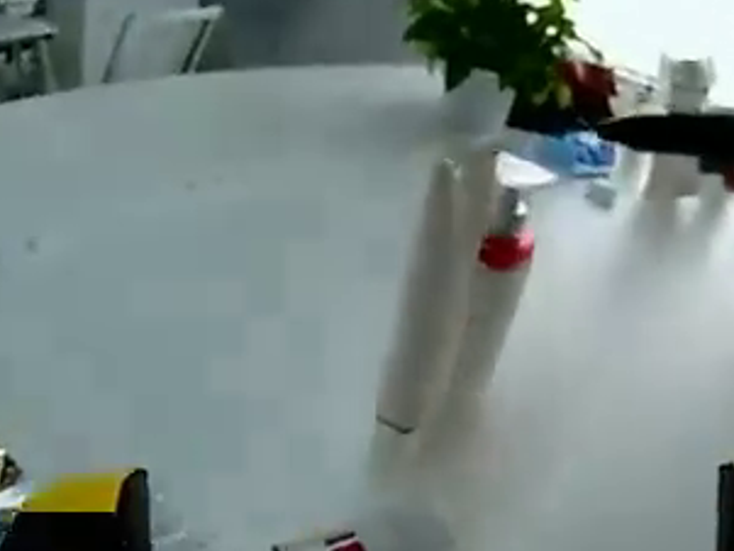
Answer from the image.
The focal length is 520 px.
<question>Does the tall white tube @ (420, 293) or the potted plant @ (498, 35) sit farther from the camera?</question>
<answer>the potted plant</answer>
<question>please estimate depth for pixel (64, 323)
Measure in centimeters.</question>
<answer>33.7cm</answer>
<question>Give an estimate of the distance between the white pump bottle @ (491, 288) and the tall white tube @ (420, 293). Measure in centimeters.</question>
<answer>5.7cm</answer>
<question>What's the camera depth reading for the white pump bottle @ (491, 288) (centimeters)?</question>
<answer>26.3cm</answer>
